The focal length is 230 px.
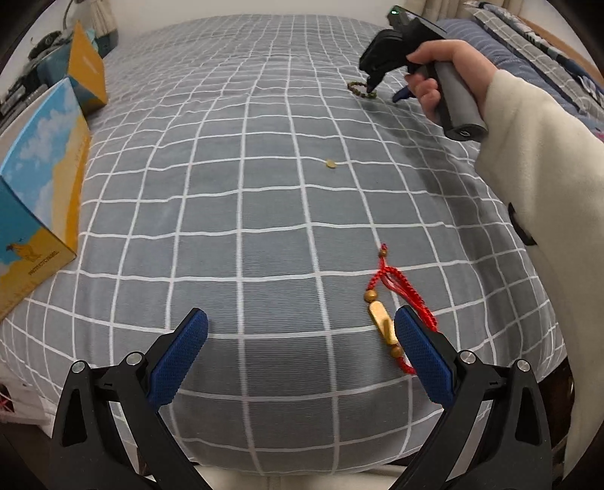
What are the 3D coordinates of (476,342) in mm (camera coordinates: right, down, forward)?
(140, 75, 133)

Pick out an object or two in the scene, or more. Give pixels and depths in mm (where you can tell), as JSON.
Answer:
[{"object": "bracelet", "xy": [361, 90]}, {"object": "small gold bead", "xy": [330, 163], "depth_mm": 200}]

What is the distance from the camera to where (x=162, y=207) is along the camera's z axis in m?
0.168

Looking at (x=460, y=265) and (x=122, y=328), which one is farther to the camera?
(x=460, y=265)

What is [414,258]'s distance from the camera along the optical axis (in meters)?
0.161

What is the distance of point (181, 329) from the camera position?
0.086 metres

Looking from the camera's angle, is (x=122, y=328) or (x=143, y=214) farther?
(x=143, y=214)

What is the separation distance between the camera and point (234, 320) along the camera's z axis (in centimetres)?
13.0

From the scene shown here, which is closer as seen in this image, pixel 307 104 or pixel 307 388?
pixel 307 388

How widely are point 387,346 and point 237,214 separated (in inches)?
5.46

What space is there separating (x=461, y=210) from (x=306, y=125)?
0.188 metres

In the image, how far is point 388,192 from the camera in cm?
19.1

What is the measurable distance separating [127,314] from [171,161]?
0.481 feet

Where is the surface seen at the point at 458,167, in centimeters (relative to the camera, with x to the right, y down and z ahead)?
(20.1, -10.3, 23.3)

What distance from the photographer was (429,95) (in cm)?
15.3

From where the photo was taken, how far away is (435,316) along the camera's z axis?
13.9 centimetres

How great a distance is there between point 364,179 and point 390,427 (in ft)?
0.636

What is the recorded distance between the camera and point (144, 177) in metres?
0.178
